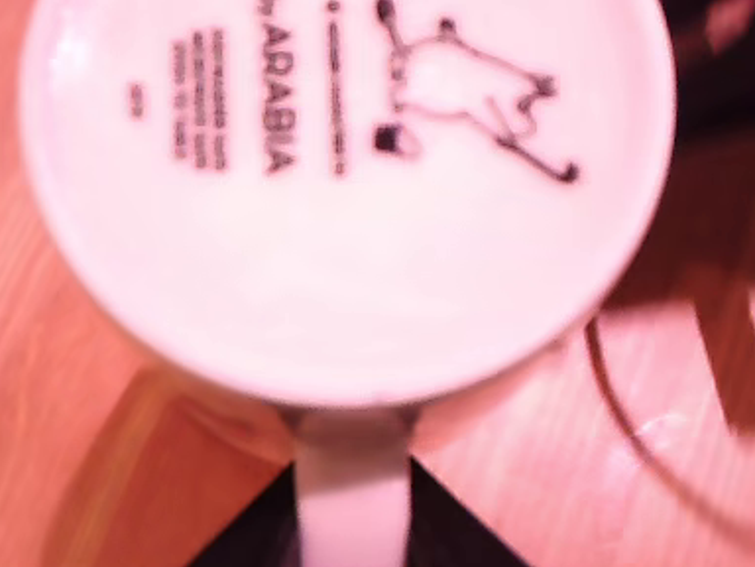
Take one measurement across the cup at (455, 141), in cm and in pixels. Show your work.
Real size ≈ 6.7 cm
Edge pixels: (137, 339), (662, 13)
Size in pixels = √((662 - 137)² + (339 - 13)²) = 618 px
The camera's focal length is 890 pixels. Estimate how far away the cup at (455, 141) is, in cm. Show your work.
Depth = focal length · real size / size in pixels = 890 · 6.7 / 618 = 9.6 cm
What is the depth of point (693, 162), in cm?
28.4
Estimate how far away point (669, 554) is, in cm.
24.7
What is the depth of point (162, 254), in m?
0.094
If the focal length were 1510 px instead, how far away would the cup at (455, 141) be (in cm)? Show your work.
Depth = focal length · real size / size in pixels = 1510 · 6.7 / 618 = 16.4 cm
